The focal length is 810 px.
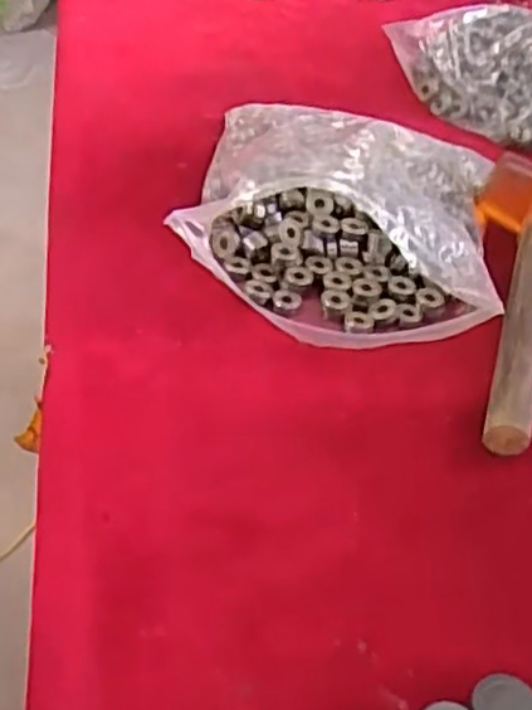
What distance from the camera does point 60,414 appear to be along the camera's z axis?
50.6 centimetres

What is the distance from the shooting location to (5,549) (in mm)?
1157

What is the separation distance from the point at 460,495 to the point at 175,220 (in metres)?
0.263

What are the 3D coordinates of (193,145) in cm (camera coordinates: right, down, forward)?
(-6.5, -19.0, 75.1)

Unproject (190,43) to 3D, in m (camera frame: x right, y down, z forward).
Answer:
(-0.081, -0.337, 0.901)

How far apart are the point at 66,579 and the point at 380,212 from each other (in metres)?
0.296

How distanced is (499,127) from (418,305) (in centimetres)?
29.8

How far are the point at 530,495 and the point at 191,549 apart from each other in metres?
0.212

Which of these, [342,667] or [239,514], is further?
[239,514]

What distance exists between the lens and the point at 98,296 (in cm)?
58.0

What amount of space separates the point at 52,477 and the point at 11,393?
2.983 feet

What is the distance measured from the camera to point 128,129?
2.496 ft

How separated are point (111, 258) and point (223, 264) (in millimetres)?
82

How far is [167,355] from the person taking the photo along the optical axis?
1.817 feet

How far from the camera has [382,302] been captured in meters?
0.594

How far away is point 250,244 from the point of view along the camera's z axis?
2.027 feet

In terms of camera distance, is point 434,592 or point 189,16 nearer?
point 434,592

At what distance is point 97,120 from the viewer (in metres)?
0.754

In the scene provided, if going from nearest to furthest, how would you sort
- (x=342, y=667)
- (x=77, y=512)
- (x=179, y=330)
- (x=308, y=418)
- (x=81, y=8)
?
(x=342, y=667) < (x=77, y=512) < (x=308, y=418) < (x=179, y=330) < (x=81, y=8)

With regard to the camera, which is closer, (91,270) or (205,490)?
(205,490)

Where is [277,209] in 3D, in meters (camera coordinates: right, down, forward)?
(0.009, -0.113, 0.639)

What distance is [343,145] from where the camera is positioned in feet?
1.925

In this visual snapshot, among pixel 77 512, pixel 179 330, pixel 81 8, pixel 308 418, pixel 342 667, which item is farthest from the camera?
pixel 81 8
